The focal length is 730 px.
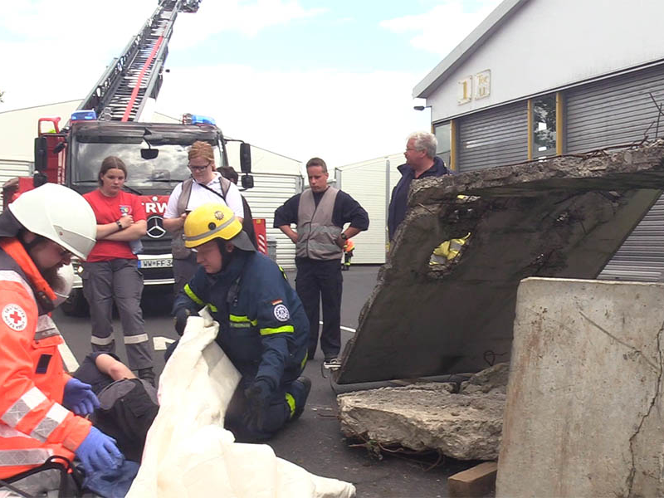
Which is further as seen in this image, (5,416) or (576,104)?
(576,104)

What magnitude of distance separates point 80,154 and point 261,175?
7.57 metres

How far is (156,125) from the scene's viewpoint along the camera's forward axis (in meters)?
9.28

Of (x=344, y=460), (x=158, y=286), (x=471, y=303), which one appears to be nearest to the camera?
(x=344, y=460)

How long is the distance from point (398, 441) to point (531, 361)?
1168mm

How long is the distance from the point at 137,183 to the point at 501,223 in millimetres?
5910

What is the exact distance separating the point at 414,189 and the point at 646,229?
7.09 m

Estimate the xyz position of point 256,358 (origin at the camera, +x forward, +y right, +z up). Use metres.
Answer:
(4.12, -0.42, -0.62)

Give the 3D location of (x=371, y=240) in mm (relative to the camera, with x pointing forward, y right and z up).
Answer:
(23778, 1279, 283)

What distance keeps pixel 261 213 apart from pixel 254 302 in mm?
12553

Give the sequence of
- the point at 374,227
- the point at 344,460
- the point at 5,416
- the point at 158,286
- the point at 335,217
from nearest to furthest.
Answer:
1. the point at 5,416
2. the point at 344,460
3. the point at 335,217
4. the point at 158,286
5. the point at 374,227

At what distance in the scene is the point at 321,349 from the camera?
639 cm

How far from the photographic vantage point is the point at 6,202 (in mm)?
10404

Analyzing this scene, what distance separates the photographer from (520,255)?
4319 millimetres

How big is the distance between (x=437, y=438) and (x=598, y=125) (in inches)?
320

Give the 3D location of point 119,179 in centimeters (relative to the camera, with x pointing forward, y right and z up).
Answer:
(558, -162, 53)

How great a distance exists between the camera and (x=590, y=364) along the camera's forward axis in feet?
8.66

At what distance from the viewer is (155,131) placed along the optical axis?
9.21m

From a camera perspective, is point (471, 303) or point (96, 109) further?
point (96, 109)

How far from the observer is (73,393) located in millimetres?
3078

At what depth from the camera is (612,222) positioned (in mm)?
4402

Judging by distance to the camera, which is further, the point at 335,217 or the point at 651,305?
the point at 335,217

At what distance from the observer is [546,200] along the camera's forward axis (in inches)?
158
